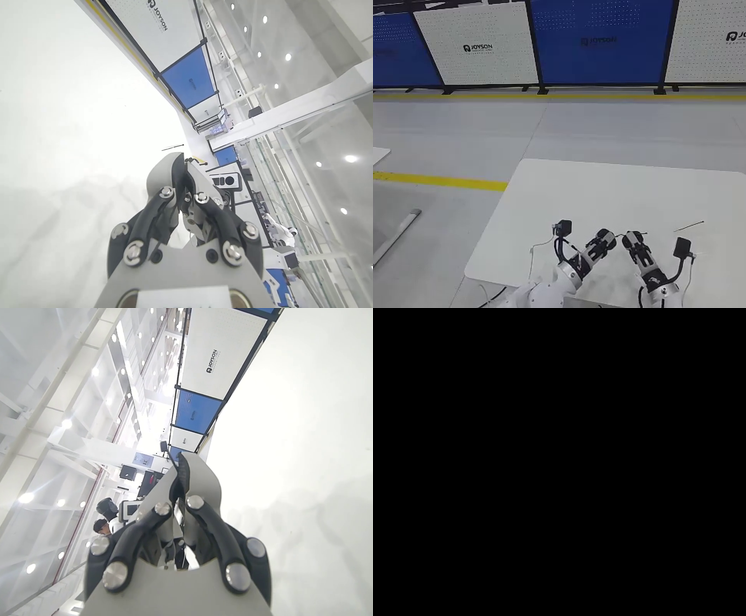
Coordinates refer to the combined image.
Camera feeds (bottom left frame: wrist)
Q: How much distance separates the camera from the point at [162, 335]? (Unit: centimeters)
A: Roughly 754.6 cm.
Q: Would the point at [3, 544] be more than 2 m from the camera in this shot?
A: Yes
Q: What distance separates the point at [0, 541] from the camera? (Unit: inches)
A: Around 158.8 in.
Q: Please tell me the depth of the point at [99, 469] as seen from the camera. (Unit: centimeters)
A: I'd estimate 664.1 cm.
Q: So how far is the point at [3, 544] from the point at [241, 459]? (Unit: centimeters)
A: I get 679.1 cm.
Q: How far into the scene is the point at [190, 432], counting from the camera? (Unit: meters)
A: Around 4.223 m.
